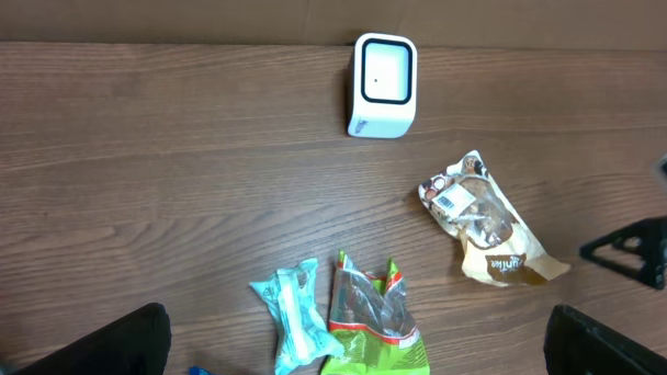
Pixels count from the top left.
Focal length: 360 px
**How far should the end effector advance along its axis to be level with the white printed label seen at column 454, row 199, in mm? No need to be exact.**
roughly 376 mm

**How far should the end effector advance along its axis to be level with the green snack bag seen at column 381, row 365, in mm? No need to be exact.**
roughly 223 mm

**Which way and how far, horizontally and vertically, to line the fingers up with the green snack bag seen at column 381, row 365, in mm? No need to be exact.**
34 mm to the right and 296 mm down

**Left or right: where is the white printed label seen at column 454, row 199 relative to the jaws?**
right

